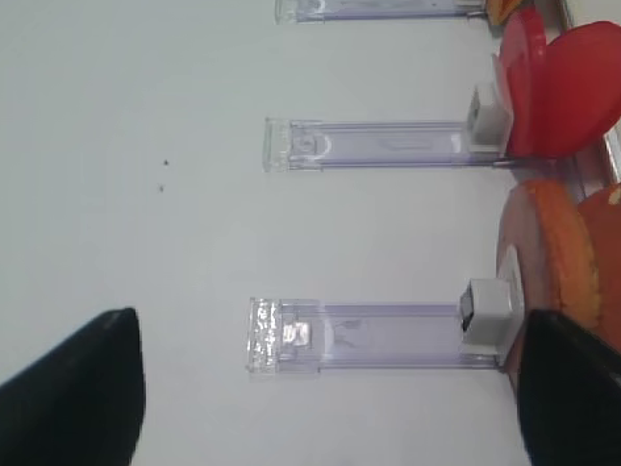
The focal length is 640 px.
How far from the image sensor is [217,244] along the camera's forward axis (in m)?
0.373

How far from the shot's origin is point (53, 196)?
396 millimetres

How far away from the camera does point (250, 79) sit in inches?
17.29

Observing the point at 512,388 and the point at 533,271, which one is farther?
the point at 512,388

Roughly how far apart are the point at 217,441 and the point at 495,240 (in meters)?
0.183

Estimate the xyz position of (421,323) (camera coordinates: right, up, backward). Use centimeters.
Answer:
(5.8, -4.7, -34.1)

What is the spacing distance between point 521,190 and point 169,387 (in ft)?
0.644

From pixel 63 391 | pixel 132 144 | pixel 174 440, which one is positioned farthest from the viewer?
pixel 132 144

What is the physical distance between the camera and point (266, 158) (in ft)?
1.321

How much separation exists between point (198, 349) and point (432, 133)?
19.4 centimetres

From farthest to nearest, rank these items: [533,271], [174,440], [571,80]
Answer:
[571,80] > [174,440] > [533,271]

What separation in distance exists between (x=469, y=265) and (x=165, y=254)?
0.562ft

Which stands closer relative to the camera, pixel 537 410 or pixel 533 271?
pixel 537 410

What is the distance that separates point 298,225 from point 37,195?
0.161m

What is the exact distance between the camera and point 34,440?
84 mm

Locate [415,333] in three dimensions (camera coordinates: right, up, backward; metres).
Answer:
(0.054, -0.052, -0.338)

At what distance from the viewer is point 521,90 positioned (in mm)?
354

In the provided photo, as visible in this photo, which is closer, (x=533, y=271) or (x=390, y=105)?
(x=533, y=271)

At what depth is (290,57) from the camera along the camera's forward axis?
17.67 inches

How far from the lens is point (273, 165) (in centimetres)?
40.0

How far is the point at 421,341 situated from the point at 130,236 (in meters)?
0.175

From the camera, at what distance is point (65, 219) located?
38.7cm

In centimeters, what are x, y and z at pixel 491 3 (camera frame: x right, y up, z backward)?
(12.8, 16.2, -44.3)
